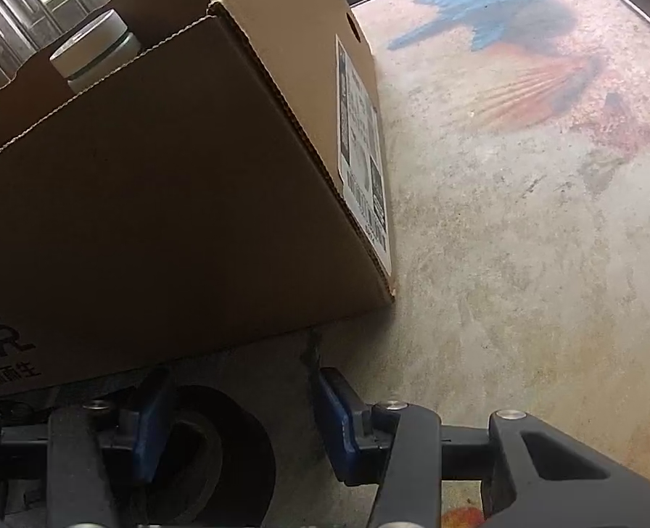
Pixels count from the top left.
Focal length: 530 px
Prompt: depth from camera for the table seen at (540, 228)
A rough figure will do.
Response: 17 cm.

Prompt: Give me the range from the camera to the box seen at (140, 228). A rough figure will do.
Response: 16 cm.

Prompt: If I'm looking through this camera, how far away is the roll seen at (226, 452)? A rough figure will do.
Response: 15 cm.

